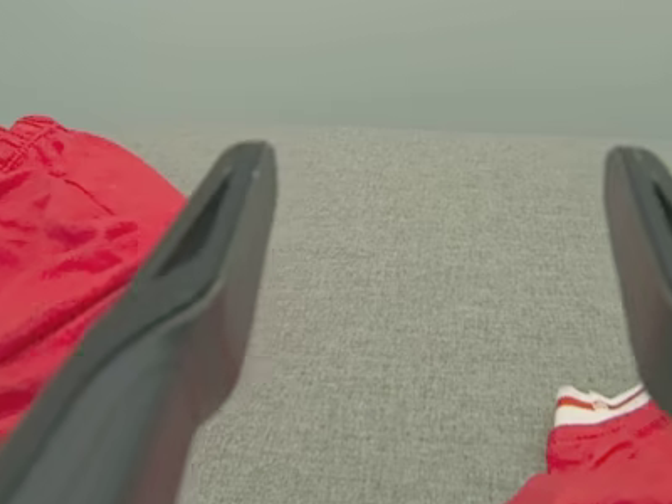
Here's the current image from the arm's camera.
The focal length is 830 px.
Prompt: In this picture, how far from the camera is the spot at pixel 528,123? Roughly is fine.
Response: 76cm

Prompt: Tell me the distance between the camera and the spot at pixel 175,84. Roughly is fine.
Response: 81cm

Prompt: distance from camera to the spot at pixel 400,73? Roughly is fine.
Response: 76cm

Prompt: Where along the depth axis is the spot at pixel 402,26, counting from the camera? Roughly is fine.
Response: 73cm

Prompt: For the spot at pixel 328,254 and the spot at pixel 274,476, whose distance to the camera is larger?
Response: The spot at pixel 328,254

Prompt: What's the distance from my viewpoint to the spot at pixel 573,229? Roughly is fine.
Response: 37cm

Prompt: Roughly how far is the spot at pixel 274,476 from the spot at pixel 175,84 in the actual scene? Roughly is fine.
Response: 60cm

